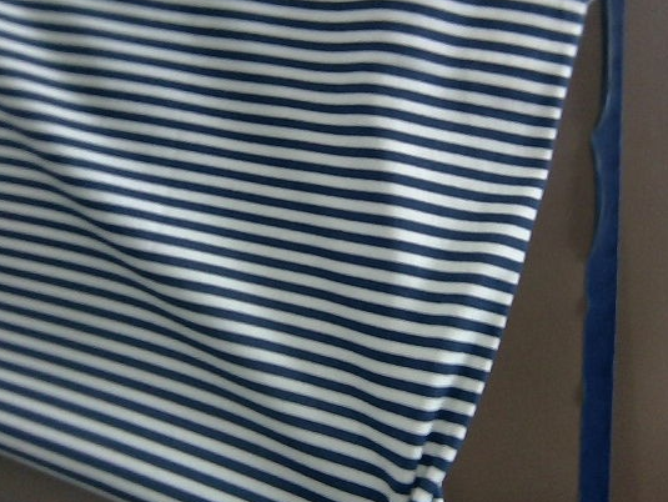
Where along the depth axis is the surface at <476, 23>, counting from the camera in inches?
Its depth is about 8.4 in.
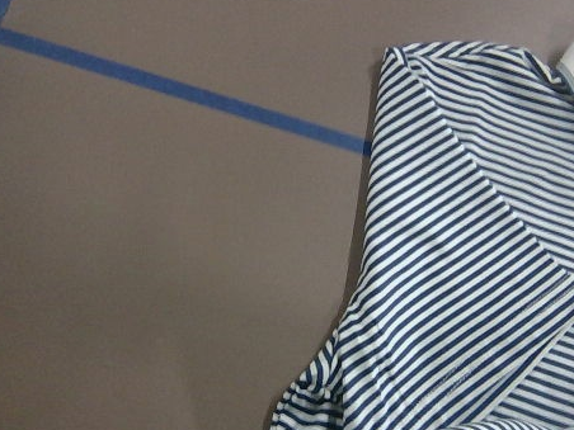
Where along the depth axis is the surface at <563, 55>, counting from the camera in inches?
Its depth is about 15.3 in.
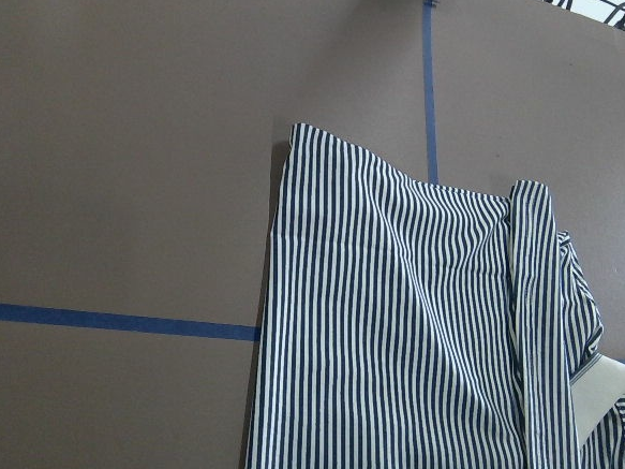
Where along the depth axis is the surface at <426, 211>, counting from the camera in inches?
Its depth is about 16.6 in.
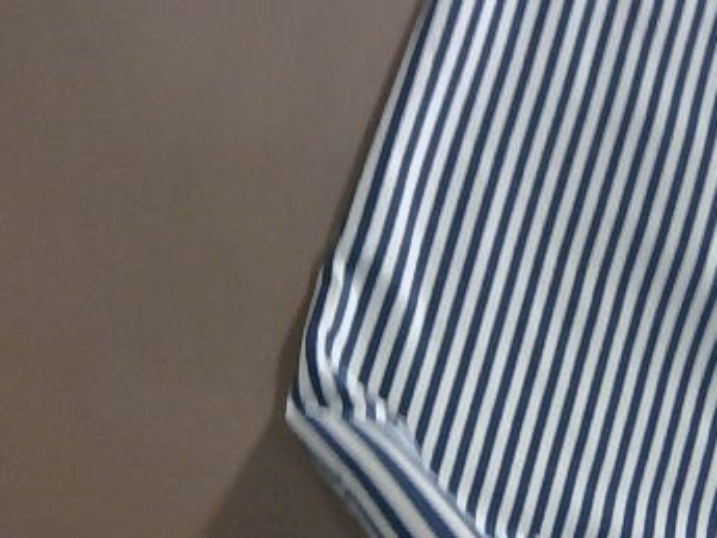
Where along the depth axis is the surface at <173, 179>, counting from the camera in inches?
Its depth is about 10.6 in.
